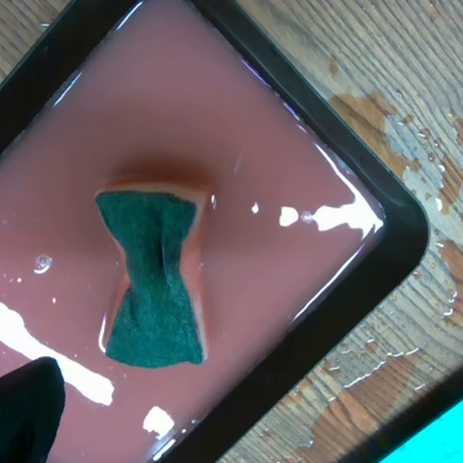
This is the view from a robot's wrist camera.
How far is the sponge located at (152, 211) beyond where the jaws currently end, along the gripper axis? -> Roughly 10.5cm.
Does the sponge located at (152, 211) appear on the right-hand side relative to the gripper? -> no
